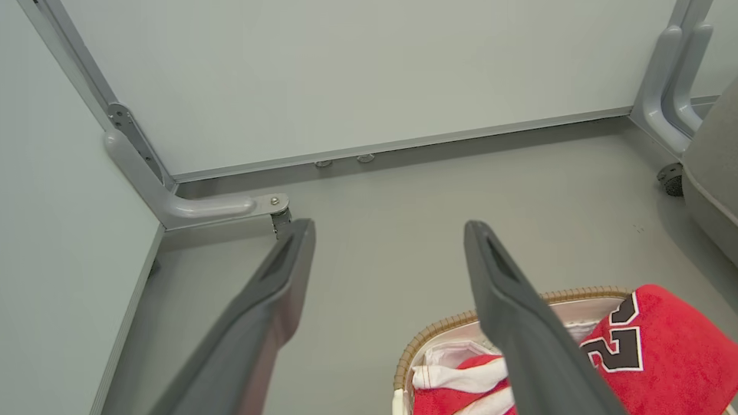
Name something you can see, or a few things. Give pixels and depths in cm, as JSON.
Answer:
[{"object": "basket", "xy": [439, 327], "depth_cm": 36.9}]

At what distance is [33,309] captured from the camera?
359mm

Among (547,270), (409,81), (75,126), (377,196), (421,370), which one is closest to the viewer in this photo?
(421,370)

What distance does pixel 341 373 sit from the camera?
49.6 cm

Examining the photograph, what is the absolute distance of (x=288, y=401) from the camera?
47.8 centimetres

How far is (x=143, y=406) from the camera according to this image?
49.3cm

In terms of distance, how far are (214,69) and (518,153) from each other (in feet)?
1.966

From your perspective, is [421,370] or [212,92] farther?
[212,92]

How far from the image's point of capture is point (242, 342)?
0.069 m

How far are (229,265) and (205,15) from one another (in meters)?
0.391

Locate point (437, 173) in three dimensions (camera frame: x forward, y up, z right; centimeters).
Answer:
(76.2, 6.9, 14.1)

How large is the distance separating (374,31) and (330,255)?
0.367m

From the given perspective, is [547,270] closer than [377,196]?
Yes

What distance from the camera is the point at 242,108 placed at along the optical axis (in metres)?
0.637

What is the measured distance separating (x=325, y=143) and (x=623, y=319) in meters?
0.534

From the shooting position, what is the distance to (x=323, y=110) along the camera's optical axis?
2.157 feet

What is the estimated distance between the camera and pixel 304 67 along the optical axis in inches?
23.72

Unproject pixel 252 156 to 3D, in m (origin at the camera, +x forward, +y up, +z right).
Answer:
(0.706, 0.095, -0.217)
